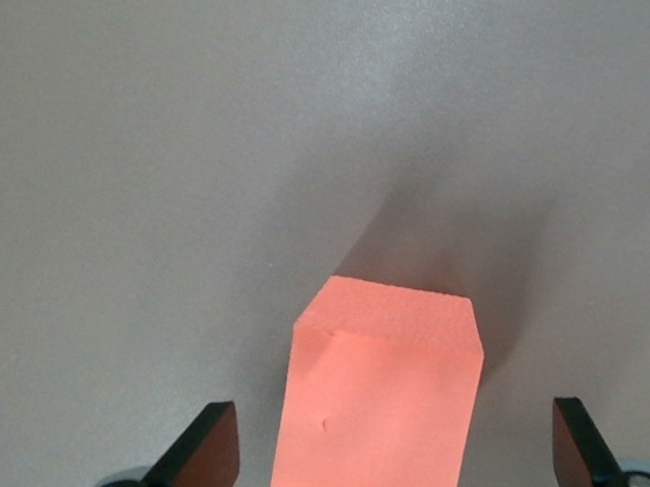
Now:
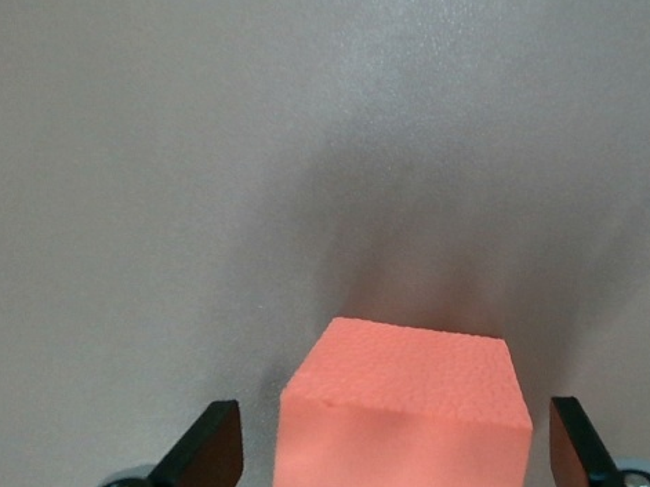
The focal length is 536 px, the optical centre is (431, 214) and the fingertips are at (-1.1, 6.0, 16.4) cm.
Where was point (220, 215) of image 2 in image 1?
[239, 189]
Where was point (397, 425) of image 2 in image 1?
[381, 351]
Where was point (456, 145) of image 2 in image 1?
[436, 138]
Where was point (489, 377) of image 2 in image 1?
[454, 322]
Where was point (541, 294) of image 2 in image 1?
[502, 262]
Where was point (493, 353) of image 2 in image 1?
[459, 307]
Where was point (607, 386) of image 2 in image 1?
[553, 340]
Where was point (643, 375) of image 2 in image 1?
[583, 332]
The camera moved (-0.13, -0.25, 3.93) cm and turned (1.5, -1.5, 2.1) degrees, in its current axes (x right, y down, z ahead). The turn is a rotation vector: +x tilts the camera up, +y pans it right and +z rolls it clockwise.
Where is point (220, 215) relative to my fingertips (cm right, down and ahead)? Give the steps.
In image 1: (239, 189)
Lens distortion: small
Without the rotation = (239, 189) rotated by (-1.5, 1.5, -2.1) degrees = (254, 210)
Parallax in x = 254 - 220 = 34 px
Pixels from centre = 254 - 431 = -177 px
Depth = (focal length * move right - pixels from centre * move ahead) / parallax = (536 * (-0.13) - (-177) * 3.93) / 34 = (-69.68 - (-695.61)) / 34 = 625.93 / 34 = 18.4 cm
Right of the camera = (x - centre x) * depth / focal length = (220 - 431) * 18.4 / 536 = -7.2 cm
Down from the camera = (y - centre y) * depth / focal length = (215 - 214) * 18.4 / 536 = 0.0 cm
From the fingertips = (right, down, depth) - fingertips = (-7.2, 0.0, 18.4) - (-1.1, 6.0, 16.4) = (-6.1, -6.0, 2.0) cm
Is that point where the fingertips would close? no
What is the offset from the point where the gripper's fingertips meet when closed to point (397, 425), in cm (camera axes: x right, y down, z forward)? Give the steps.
In image 1: (381, 351)
Lens distortion: small
Without the rotation = (381, 351) rotated by (-1.5, 1.5, -2.1) degrees = (400, 367)
Parallax in y = 367 - 425 = -58 px
Pixels from centre = 367 - 214 = 153 px
Depth = (focal length * move down - pixels from centre * move ahead) / parallax = (536 * (-0.25) - 153 * 3.93) / (-58) = (-134 - 601.29) / (-58) = -735.29 / (-58) = 12.7 cm
Right of the camera = (x - centre x) * depth / focal length = (397 - 431) * 12.7 / 536 = -0.8 cm
Down from the camera = (y - centre y) * depth / focal length = (425 - 214) * 12.7 / 536 = 5.0 cm
From the fingertips = (right, down, depth) - fingertips = (-0.8, 5.0, 12.7) - (-1.1, 6.0, 16.4) = (0.3, -1.0, -3.7) cm
Is that point where the fingertips would close? maybe
